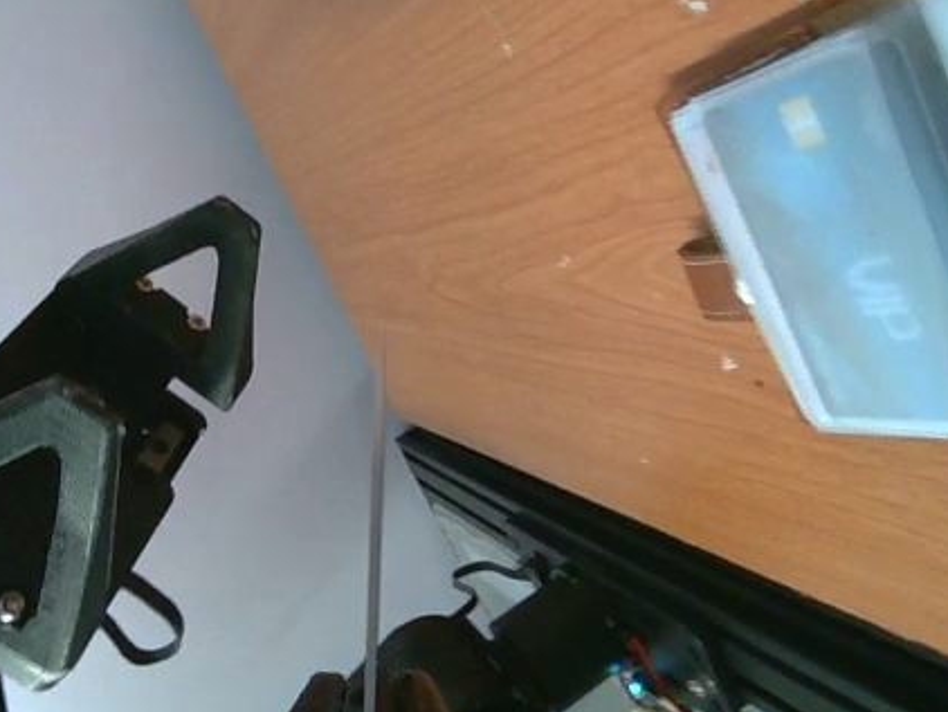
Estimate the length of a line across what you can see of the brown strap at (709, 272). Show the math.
Real size: about 2.5 cm
Endpoints: (695, 238), (728, 319)
Size in the image = sqrt((728 - 695)^2 + (319 - 238)^2) = 87 px
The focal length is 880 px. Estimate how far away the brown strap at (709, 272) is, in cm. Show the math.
Distance from the camera = focal length * real size / size in the image = 880 * 2.5 / 87 = 25.3 cm
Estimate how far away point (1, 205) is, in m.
0.656
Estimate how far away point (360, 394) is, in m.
0.763
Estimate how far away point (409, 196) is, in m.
0.446
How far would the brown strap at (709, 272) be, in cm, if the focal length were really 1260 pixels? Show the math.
Distance from the camera = focal length * real size / size in the image = 1260 * 2.5 / 87 = 36.2 cm
